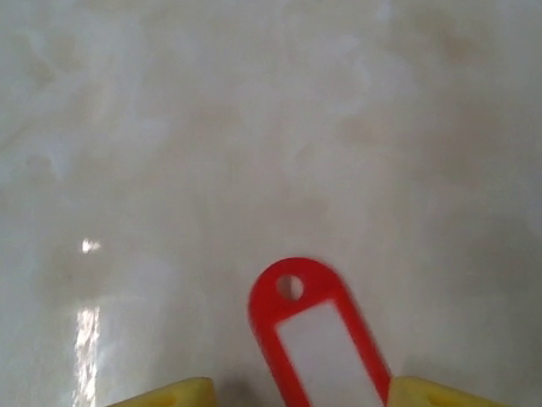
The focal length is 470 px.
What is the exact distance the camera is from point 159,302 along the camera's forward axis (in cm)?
10.3

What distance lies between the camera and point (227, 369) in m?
0.10

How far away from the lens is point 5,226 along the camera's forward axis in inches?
4.38

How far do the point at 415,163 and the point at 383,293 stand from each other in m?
0.03

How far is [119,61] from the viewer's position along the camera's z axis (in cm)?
12.5

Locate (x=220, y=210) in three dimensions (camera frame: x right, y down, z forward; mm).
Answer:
(-12, 2, 110)

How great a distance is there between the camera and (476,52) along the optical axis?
12.1cm

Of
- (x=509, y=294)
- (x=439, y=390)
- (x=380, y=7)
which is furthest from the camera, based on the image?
(x=380, y=7)

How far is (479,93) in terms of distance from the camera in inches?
4.59

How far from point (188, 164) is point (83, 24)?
51 mm

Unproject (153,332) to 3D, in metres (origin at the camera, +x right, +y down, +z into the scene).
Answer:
(-0.025, 0.028, 0.101)

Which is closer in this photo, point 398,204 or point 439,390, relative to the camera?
point 439,390

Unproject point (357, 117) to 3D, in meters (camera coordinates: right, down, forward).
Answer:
(0.021, -0.021, 0.116)

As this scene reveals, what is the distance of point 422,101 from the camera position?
0.12m

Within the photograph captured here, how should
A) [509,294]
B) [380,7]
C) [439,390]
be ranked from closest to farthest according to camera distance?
[439,390] < [509,294] < [380,7]

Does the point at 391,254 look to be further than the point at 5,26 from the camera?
No

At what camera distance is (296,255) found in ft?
0.34

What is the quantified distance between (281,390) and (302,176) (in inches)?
1.90

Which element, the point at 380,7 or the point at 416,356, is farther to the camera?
the point at 380,7

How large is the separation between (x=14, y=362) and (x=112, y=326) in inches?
0.84

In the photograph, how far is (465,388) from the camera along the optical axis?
94 millimetres

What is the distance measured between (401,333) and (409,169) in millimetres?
39
